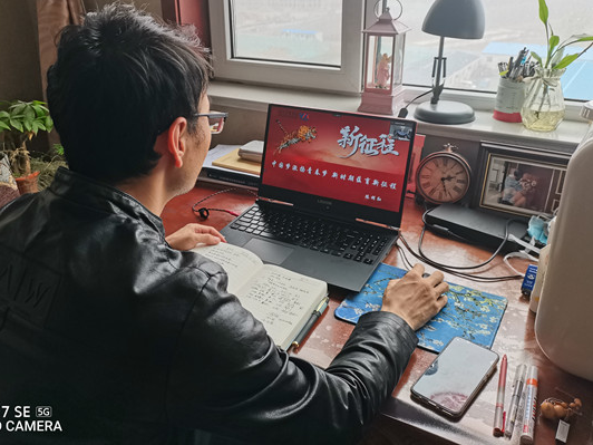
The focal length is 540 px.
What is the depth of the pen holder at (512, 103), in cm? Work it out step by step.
Edge pixels: (512, 78), (506, 122)
Actual size across the line of sight: about 10.7 cm
Apparent size = sqrt((512 - 506)^2 + (122 - 78)^2) = 44 px
Depth = focal length * actual size / apparent size = 540 * 10.7 / 44 = 131.3 cm
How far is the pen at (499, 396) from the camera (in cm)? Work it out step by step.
Edge pixels: (504, 353), (498, 437)
Actual size across the line of sight: about 12.0 cm
Apparent size = sqrt((504 - 498)^2 + (437 - 353)^2) = 84 px
Depth = focal length * actual size / apparent size = 540 * 12.0 / 84 = 77.1 cm
